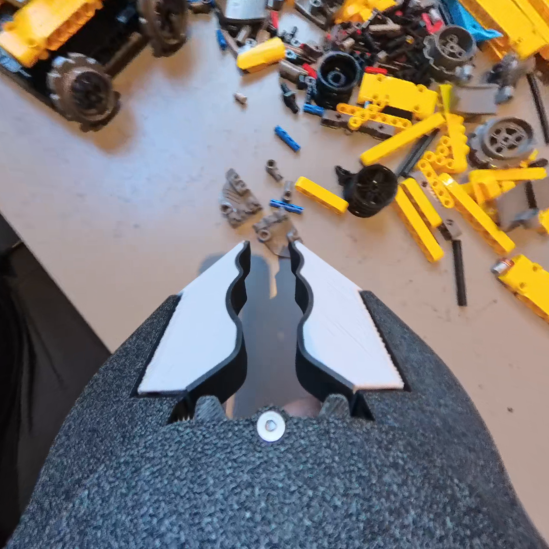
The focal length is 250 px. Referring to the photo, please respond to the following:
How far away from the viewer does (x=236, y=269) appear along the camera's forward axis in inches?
4.27

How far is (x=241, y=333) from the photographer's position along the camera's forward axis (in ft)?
0.257

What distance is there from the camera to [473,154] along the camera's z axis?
0.599ft

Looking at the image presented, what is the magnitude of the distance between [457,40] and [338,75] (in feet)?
0.338

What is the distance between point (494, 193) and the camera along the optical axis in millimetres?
170

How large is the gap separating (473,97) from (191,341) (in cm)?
25.2

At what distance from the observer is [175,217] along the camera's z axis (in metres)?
0.174

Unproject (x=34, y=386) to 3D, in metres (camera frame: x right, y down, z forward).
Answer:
(-0.224, 0.104, 0.229)

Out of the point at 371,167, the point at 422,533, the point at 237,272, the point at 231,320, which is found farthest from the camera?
the point at 371,167

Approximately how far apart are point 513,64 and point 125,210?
29.7cm

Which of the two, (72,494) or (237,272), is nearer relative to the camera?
(72,494)

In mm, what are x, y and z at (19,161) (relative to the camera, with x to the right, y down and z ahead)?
(-185, -81, 174)

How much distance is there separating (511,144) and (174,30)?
10.20 inches

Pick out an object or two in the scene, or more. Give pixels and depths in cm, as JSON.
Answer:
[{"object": "yellow beam", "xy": [321, 195], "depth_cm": 17.2}, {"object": "half-built yellow vehicle", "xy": [60, 40], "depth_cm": 14.9}, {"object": "bench", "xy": [107, 214], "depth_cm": 17.2}, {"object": "black wheel", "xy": [373, 189], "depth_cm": 16.4}]

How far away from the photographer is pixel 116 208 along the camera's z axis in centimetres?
17.3

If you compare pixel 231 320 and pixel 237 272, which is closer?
pixel 231 320

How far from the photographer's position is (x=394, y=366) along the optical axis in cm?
6.9

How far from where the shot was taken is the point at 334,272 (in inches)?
4.26
